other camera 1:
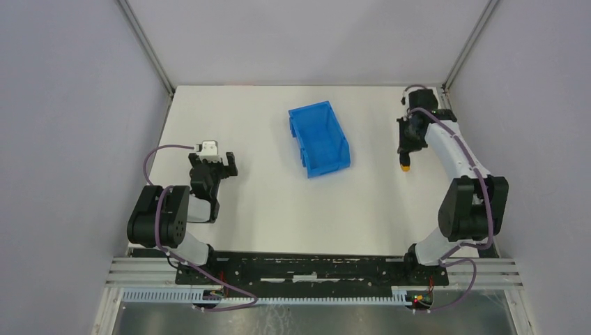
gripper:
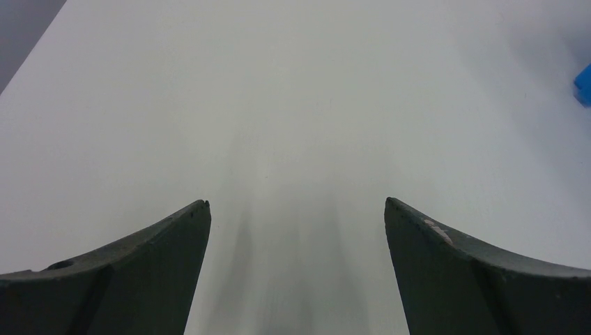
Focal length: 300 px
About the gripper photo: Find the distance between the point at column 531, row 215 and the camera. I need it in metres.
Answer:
Roughly 0.208 meters.
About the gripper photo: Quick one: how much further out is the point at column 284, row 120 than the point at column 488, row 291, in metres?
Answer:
The point at column 284, row 120 is farther by 0.178 meters.
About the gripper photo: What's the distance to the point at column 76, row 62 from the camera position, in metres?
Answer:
Maybe 0.277 meters.
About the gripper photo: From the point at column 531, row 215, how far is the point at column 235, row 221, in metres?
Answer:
I get 0.206 meters.
